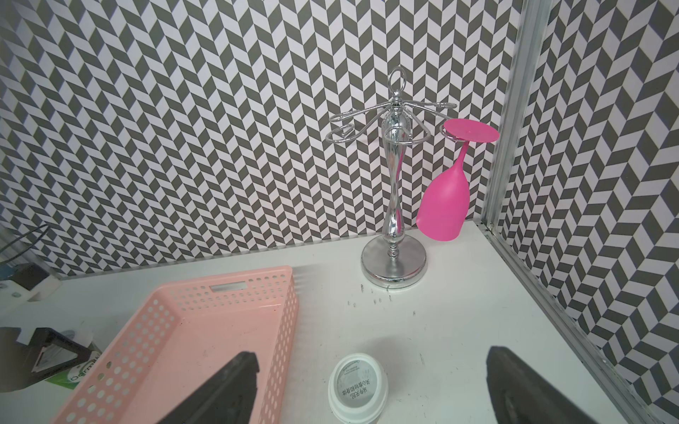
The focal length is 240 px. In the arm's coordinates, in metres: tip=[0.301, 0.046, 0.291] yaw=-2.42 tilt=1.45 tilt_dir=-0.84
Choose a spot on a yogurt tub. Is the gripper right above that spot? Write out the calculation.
Yogurt tub: pixel (357, 383)
Where the gripper would land: below the picture
Gap right in the picture ≈ -0.027 m
Gap up in the picture ≈ 0.093 m
Picture right, in the arm's axes = (cos(yaw), sin(yaw)) = (cos(-2.42), sin(-2.42)) = (-0.751, -0.661)
Picture up, in the arm's axes = (-sin(yaw), cos(yaw)) = (0.661, -0.751)
Move = gap right · picture right + gap up · picture up = -0.027 · (-0.751, -0.661) + 0.093 · (0.661, -0.751) = (0.082, -0.052) m
Target = tip + move = (0.301, 0.046) + (0.082, -0.052) = (0.383, -0.006) m
Distance to move = √(0.082² + (-0.052)²) = 0.097 m
Lined up (within 0.02 m)? 0.097 ≥ 0.02, so no
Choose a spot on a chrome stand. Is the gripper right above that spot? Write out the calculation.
Chrome stand: pixel (394, 255)
Where the gripper would land: below the picture
Gap right in the picture ≈ 0.054 m
Gap up in the picture ≈ 0.343 m
Picture right, in the arm's axes = (cos(yaw), sin(yaw)) = (cos(-2.42), sin(-2.42)) = (-0.751, -0.661)
Picture up, in the arm's axes = (-sin(yaw), cos(yaw)) = (0.661, -0.751)
Move = gap right · picture right + gap up · picture up = 0.054 · (-0.751, -0.661) + 0.343 · (0.661, -0.751) = (0.186, -0.293) m
Target = tip + move = (0.301, 0.046) + (0.186, -0.293) = (0.487, -0.247) m
Distance to move = √(0.186² + (-0.293)²) = 0.347 m
Lined up (within 0.02 m)? 0.347 ≥ 0.02, so no
